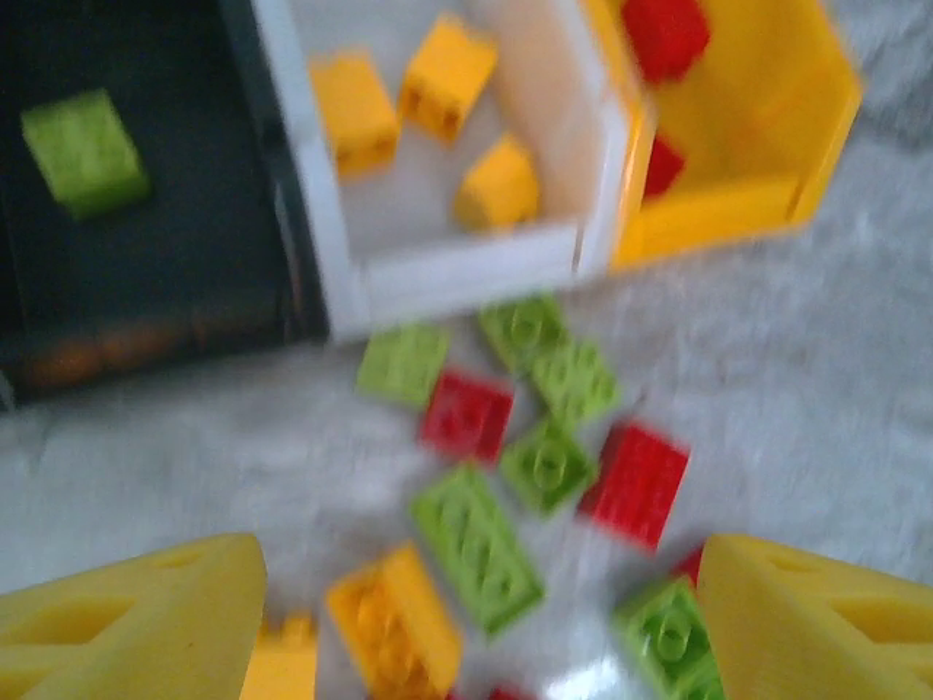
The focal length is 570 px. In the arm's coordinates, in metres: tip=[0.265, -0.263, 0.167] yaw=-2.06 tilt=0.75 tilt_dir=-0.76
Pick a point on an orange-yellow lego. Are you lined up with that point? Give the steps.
Orange-yellow lego: pixel (400, 635)
Where the gripper would land if lowered vertically: (391, 532)
Offset right in the picture ≈ 0.002 m
Offset up in the picture ≈ -0.034 m
Picture right, in the arm's axes = (cos(yaw), sin(yaw)) = (cos(-2.06), sin(-2.06)) = (-0.470, -0.883)
Picture up, in the arm's axes = (-sin(yaw), cos(yaw)) = (0.883, -0.470)
Move = offset right × picture right + offset up × picture up = 0.002 × (-0.470, -0.883) + (-0.034) × (0.883, -0.470) = (-0.031, 0.014) m
New position = tip + move = (0.265, -0.263) + (-0.031, 0.014) = (0.234, -0.249) m
Length of the move = √((-0.031)² + 0.014²) = 0.034 m
Lined up (within 0.02 m)? 0.034 ≥ 0.02, so no
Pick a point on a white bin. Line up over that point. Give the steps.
White bin: pixel (397, 261)
Where the gripper would land if lowered vertically: (391, 532)
Offset right in the picture ≈ -0.006 m
Offset up in the picture ≈ 0.099 m
Picture right, in the arm's axes = (cos(yaw), sin(yaw)) = (cos(-2.06), sin(-2.06)) = (-0.470, -0.883)
Picture up, in the arm's axes = (-sin(yaw), cos(yaw)) = (0.883, -0.470)
Move = offset right × picture right + offset up × picture up = -0.006 × (-0.470, -0.883) + 0.099 × (0.883, -0.470) = (0.090, -0.041) m
New position = tip + move = (0.265, -0.263) + (0.090, -0.041) = (0.355, -0.304) m
Length of the move = √(0.090² + (-0.041)²) = 0.099 m
Lined up already (within 0.02 m)? 0.099 ≥ 0.02, so no
